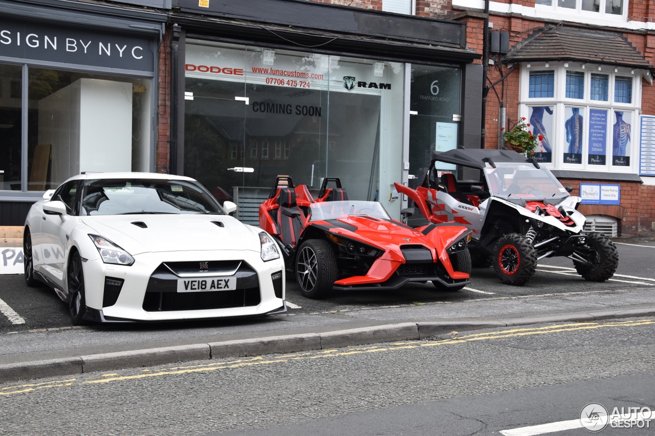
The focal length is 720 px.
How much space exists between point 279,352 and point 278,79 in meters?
9.85

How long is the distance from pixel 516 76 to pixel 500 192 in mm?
7324

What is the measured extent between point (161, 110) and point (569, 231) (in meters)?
7.74

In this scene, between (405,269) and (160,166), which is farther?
(160,166)

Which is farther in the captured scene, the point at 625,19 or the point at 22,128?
the point at 625,19

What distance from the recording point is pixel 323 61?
1527 cm

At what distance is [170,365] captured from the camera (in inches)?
214

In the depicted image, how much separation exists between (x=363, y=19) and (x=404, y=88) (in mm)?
1808

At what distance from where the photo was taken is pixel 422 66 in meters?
16.3

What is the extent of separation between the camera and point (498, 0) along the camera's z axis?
16906mm

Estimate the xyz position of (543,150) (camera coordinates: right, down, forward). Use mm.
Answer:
(5212, -1641, 17406)

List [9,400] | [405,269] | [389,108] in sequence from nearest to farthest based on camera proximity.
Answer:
[9,400]
[405,269]
[389,108]

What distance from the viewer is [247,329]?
649 centimetres

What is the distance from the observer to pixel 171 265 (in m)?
6.37

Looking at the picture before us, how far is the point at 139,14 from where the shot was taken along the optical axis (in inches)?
512

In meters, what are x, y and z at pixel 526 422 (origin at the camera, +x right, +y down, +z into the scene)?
(1.13, 1.16, 4.10)

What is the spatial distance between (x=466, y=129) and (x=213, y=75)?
19.6 ft

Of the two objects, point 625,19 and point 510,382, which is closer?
point 510,382

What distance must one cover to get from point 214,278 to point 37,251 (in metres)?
3.14

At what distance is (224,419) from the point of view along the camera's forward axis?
4199 mm

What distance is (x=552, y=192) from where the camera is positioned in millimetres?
11000

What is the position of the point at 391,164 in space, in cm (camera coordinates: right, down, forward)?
(145, -120, 1627)

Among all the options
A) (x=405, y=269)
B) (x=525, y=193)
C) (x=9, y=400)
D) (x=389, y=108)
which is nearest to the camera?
(x=9, y=400)
